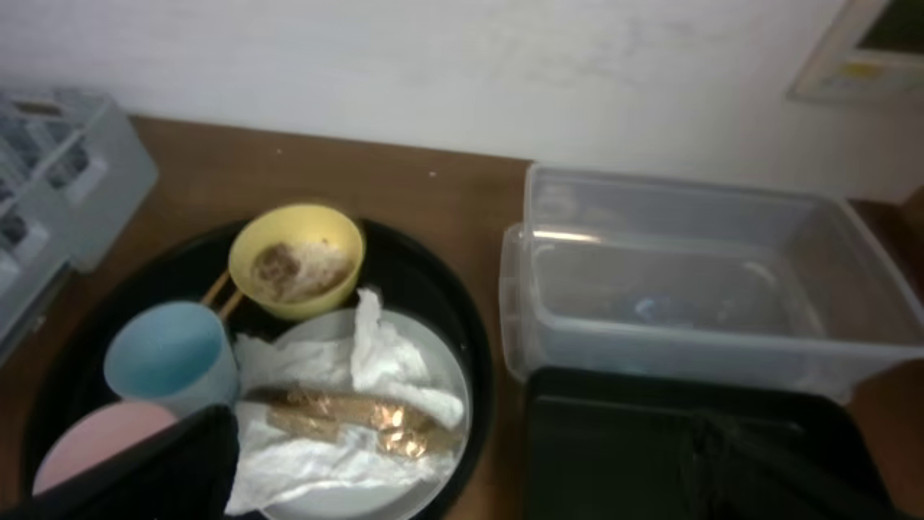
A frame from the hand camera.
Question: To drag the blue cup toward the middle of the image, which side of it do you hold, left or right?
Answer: right

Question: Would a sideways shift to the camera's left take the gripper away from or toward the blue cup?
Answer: toward

